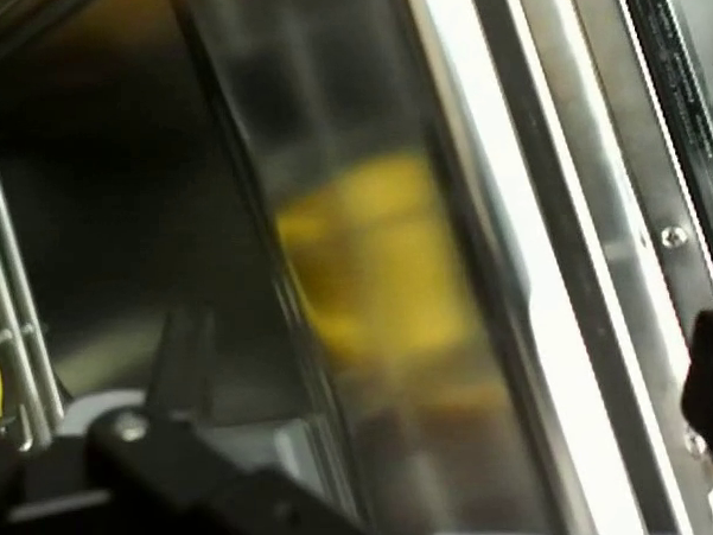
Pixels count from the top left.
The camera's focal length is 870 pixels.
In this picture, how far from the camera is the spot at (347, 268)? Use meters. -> approximately 0.293 m
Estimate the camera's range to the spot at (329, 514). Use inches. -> approximately 3.6 in
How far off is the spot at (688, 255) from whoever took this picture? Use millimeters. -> approximately 268 mm
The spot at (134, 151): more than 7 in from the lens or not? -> yes
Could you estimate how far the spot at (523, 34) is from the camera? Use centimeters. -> approximately 25.0 cm
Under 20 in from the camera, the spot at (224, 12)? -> yes
